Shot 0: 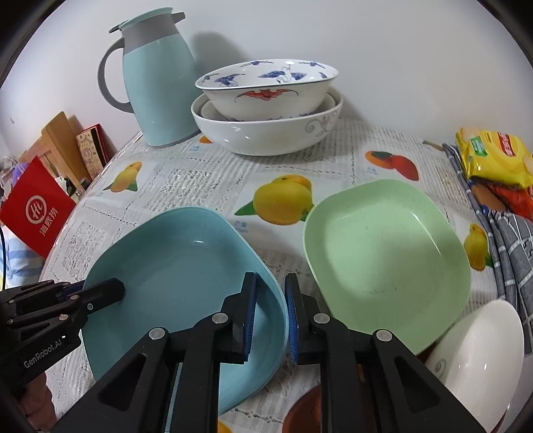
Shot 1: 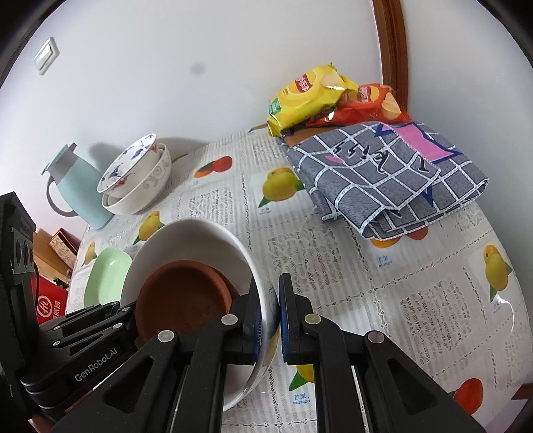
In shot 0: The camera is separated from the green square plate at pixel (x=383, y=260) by 159 mm.
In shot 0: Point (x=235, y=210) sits 192 mm from the camera.
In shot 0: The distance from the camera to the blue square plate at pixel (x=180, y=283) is 147 mm.
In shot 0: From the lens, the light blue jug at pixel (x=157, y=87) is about 210 mm away.
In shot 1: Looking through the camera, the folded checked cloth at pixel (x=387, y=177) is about 225 mm away.
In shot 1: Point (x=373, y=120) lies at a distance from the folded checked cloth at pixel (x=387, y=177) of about 147 mm.
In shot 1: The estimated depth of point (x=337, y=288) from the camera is 201 mm.
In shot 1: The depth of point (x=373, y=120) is 294 mm.
